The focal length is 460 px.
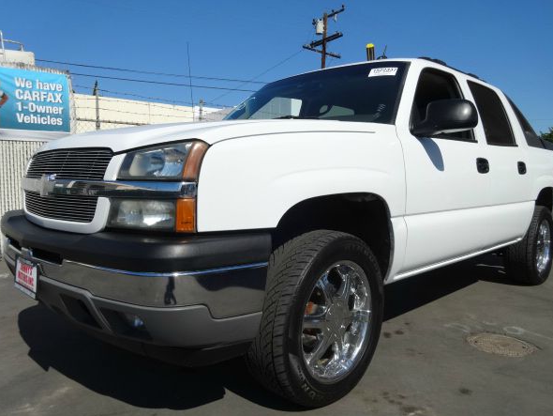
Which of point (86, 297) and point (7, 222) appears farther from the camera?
point (7, 222)

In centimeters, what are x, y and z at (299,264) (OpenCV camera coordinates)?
(10, 25, 209)

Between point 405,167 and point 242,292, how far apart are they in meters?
1.37

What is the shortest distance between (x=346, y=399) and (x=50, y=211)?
183cm

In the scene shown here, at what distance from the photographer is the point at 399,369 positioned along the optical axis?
2838mm

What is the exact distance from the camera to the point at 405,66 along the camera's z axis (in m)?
3.12

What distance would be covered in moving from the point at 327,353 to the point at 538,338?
189 centimetres

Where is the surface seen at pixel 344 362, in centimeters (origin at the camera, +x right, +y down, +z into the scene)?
(37, 84, 250)

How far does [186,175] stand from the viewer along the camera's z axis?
1.82 metres

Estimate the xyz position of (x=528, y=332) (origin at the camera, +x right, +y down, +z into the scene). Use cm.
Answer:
(193, 96, 352)

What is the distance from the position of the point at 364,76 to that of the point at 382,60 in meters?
0.20

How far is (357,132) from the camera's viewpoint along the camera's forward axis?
97.2 inches

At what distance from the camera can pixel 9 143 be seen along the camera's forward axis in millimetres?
6234

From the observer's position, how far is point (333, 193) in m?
2.26

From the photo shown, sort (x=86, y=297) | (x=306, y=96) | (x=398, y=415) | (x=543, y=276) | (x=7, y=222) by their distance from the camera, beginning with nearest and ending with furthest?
(x=86, y=297), (x=398, y=415), (x=7, y=222), (x=306, y=96), (x=543, y=276)

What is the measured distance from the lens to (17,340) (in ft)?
11.1

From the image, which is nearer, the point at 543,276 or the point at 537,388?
the point at 537,388

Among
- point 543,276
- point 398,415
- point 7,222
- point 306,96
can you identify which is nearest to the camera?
point 398,415

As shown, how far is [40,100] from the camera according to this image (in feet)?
24.1

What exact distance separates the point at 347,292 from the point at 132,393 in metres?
1.30

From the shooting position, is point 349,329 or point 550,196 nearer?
point 349,329

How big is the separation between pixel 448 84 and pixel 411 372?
220 cm

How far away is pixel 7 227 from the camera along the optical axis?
8.83 ft
